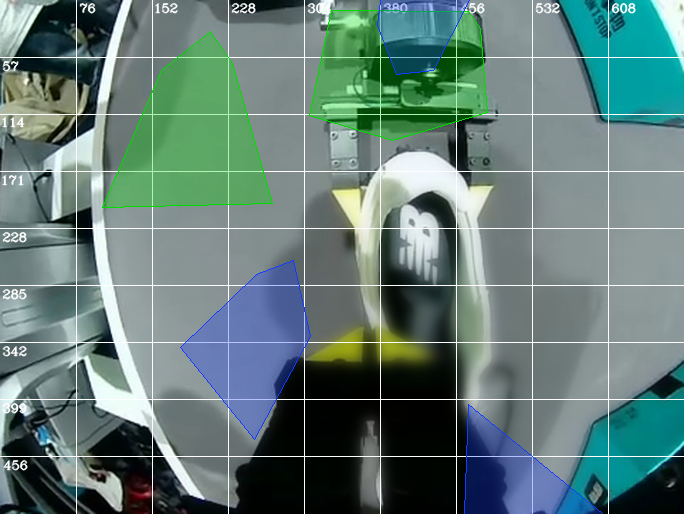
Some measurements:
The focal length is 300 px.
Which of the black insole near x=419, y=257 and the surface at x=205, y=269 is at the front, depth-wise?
black insole near x=419, y=257
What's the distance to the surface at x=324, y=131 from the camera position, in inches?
10.1
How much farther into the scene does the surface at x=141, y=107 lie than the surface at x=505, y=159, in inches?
1.6
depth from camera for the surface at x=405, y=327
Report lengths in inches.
8.8
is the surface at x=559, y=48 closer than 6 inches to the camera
No.
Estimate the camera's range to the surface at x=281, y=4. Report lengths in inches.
9.6
